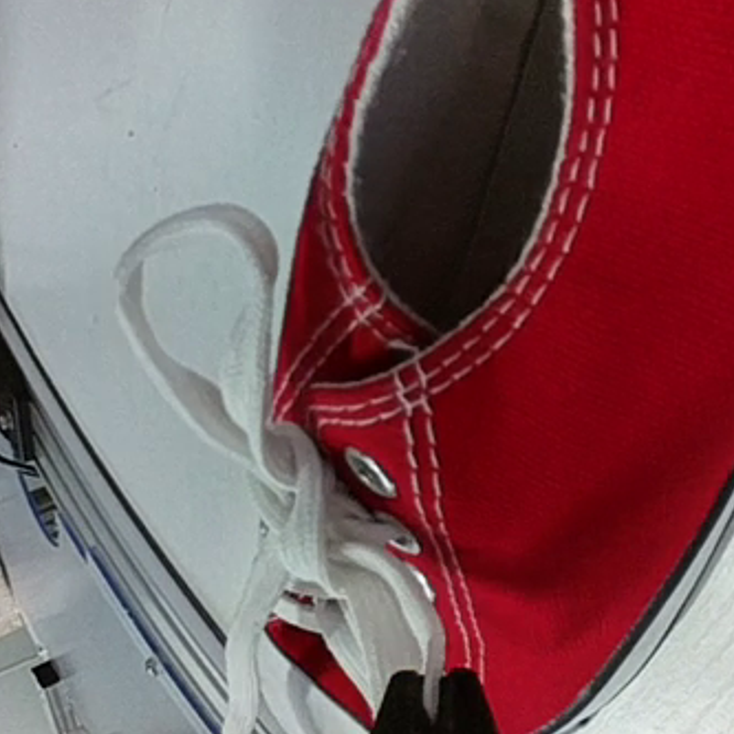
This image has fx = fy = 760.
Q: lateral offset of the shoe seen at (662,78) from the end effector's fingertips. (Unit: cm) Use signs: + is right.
+2.0
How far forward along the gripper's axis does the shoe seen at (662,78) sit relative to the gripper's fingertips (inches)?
0.5
